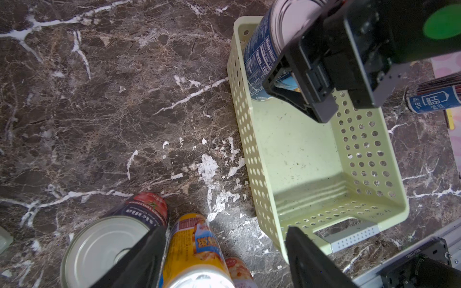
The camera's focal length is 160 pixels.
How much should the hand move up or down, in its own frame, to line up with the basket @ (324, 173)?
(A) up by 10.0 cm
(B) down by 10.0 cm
B
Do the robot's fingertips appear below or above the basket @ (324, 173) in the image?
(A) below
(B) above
A
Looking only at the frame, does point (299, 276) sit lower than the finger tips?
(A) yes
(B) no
A
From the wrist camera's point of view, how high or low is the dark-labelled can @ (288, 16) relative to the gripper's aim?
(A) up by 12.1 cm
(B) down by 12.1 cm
A
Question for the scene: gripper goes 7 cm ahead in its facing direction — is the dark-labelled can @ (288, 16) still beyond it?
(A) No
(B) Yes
B
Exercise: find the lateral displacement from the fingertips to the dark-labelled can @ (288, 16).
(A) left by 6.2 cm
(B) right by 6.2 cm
B
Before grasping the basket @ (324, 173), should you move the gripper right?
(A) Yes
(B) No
A
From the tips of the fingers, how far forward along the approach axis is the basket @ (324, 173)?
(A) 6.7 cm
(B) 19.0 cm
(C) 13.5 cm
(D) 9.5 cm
B
